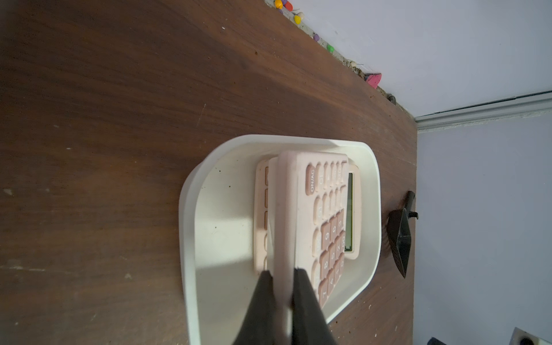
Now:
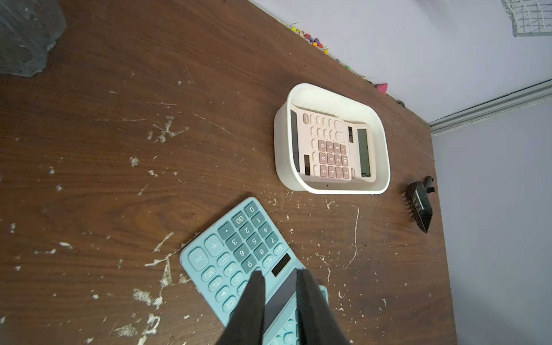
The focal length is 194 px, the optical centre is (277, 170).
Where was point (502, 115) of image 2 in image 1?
[500, 122]
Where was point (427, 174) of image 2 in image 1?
[409, 187]
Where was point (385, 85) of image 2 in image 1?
[378, 76]
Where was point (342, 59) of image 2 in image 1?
[323, 34]
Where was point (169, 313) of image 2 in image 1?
out of view
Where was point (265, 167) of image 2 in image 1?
[163, 298]
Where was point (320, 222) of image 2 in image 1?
hidden
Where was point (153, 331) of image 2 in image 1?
out of view
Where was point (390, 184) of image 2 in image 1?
hidden
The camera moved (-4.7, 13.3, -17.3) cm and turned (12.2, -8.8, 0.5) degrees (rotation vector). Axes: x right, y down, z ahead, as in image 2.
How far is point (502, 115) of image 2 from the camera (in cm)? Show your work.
Same point in image 1: (500, 122)
Lens distortion: small
Without the rotation = (500, 122) rotated by (-12.2, 8.8, -0.5) degrees = (573, 156)
Parallax in x = 573 - 502 = 71 px
Pixels from centre = 573 - 277 = 296 px
Depth = (focal length × move right - pixels from centre × move ahead) / parallax = (194 × (-4.7) - 296 × (-17.3)) / 71 = (-911.8 - (-5120.8)) / 71 = 4209 / 71 = 59.3 cm
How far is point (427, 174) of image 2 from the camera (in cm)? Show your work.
Same point in image 1: (409, 187)
Lens distortion: small
Without the rotation = (409, 187) rotated by (-12.2, 8.8, -0.5) degrees = (466, 234)
Parallax in y = 234 - 174 = 60 px
Pixels from centre = 234 - 170 = 64 px
Depth = (focal length × move down - pixels from centre × move ahead) / parallax = (194 × 13.3 - 64 × (-17.3)) / 60 = (2580.2 - (-1107.2)) / 60 = 3687.4 / 60 = 61.5 cm
